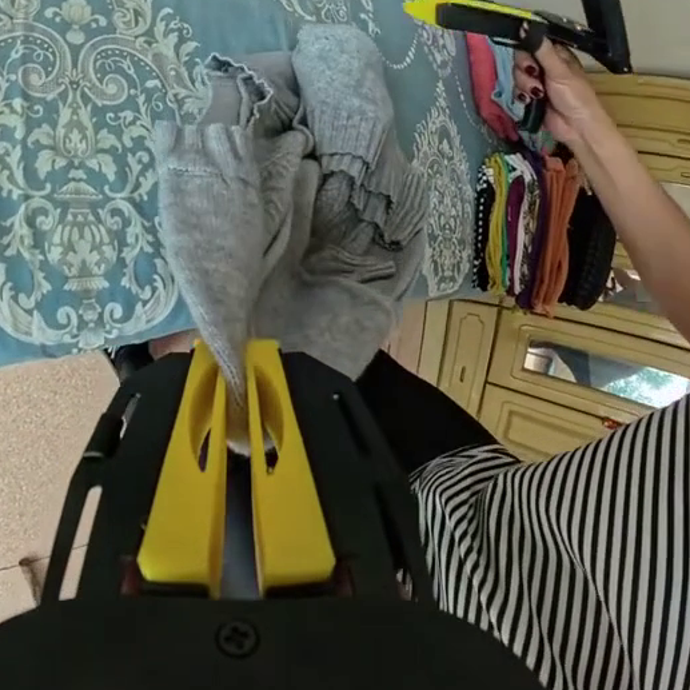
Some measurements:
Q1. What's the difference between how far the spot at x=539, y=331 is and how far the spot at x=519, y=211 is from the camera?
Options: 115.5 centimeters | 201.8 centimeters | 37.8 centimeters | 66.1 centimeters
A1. 115.5 centimeters

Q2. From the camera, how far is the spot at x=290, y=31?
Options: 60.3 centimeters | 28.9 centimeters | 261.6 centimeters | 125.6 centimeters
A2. 60.3 centimeters

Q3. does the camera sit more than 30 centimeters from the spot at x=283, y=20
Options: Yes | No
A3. Yes

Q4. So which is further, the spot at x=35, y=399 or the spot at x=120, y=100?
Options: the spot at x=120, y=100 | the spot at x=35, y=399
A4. the spot at x=35, y=399

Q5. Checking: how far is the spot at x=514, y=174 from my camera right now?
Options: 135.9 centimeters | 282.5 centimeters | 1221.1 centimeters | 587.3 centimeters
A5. 135.9 centimeters

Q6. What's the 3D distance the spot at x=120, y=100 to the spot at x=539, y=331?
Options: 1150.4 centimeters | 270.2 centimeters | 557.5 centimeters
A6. 270.2 centimeters

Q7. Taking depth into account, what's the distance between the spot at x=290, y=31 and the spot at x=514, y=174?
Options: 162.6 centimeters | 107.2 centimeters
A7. 107.2 centimeters

